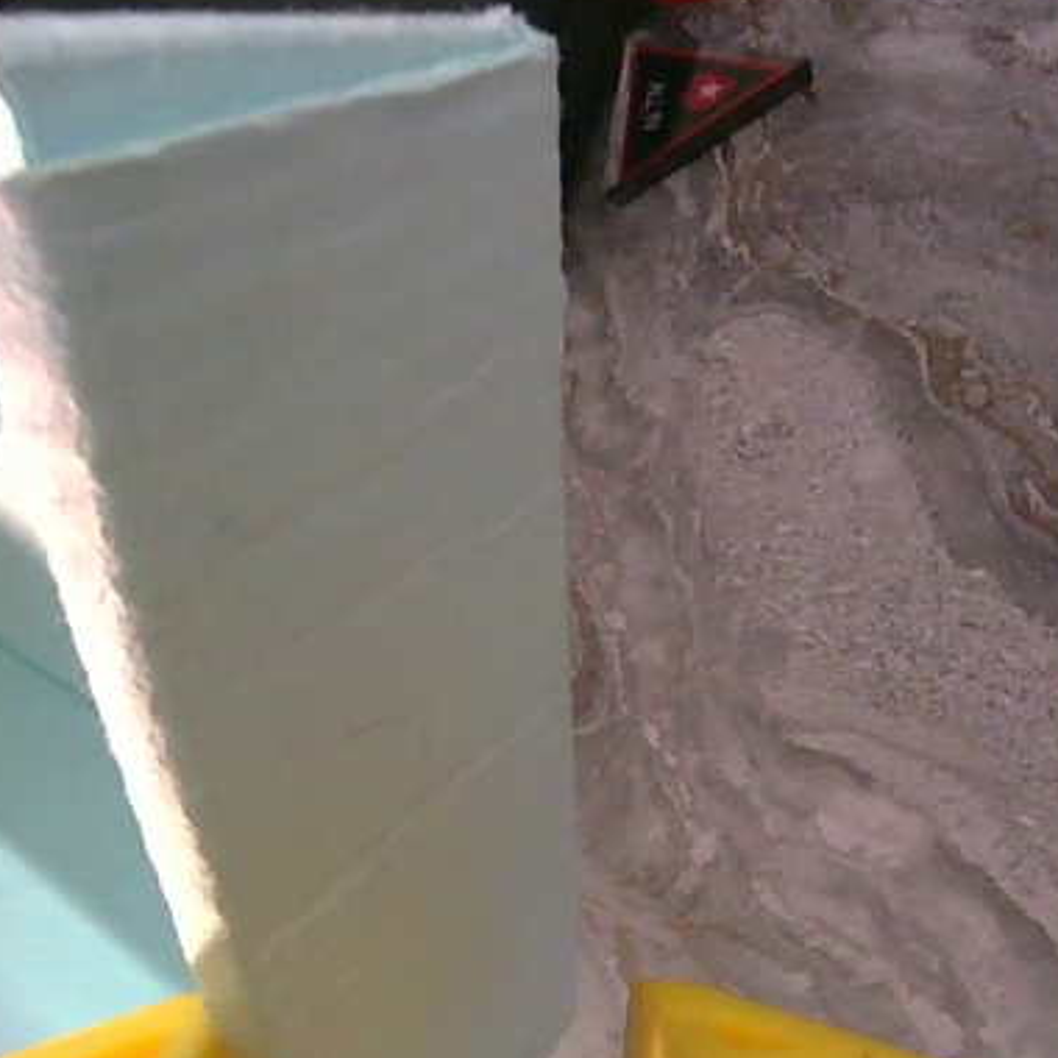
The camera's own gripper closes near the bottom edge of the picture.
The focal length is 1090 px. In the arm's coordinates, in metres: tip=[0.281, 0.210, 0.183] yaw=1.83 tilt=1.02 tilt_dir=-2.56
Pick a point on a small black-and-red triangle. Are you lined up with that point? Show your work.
Small black-and-red triangle: at (689, 96)
Where the gripper would land if lowered vertically: (442, 1039)
Offset right in the picture ≈ 0.019 m
Offset up in the picture ≈ 0.296 m
Picture right, in the arm's axes = (cos(yaw), sin(yaw)) = (cos(1.83), sin(1.83)) = (-0.256, 0.967)
Picture up, in the arm's axes = (-sin(yaw), cos(yaw)) = (-0.967, -0.256)
Move = offset right × picture right + offset up × picture up = 0.019 × (-0.256, 0.967) + 0.296 × (-0.967, -0.256) = (-0.291, -0.057) m
New position = tip + move = (0.281, 0.210) + (-0.291, -0.057) = (-0.010, 0.153) m
Distance to move = √((-0.291)² + (-0.057)²) = 0.297 m
Lined up (within 0.02 m)? 0.297 ≥ 0.02, so no
